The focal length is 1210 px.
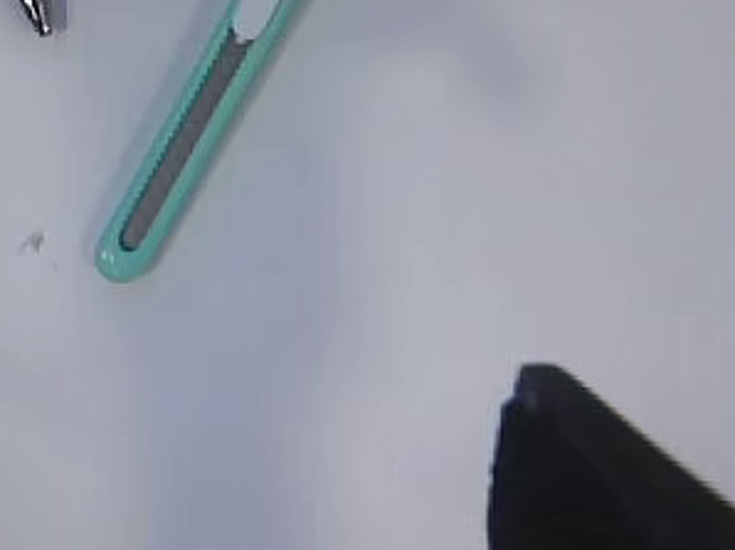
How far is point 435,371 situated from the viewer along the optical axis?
1.134ft

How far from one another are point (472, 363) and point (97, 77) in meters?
0.132

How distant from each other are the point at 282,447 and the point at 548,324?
0.268 feet

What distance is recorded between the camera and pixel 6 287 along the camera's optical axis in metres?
0.345

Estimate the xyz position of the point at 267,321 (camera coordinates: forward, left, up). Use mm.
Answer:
(345, 28, -13)

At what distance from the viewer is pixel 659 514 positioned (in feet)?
0.310

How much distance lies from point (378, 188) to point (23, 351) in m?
0.114

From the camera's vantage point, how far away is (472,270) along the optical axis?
13.44 inches

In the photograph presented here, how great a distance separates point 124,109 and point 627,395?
0.522 ft

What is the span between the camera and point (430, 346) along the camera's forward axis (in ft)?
1.131

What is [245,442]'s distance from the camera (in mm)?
350

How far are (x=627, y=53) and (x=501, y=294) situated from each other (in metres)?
0.073

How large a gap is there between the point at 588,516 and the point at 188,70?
257mm

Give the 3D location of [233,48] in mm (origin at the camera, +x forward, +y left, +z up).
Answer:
(325, 36, 62)

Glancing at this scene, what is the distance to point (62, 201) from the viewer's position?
34.2cm

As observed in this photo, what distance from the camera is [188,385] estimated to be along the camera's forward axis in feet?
1.142

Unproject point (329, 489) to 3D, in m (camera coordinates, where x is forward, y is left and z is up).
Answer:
(0.351, 0.011, -0.060)

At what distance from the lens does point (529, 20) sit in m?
0.332
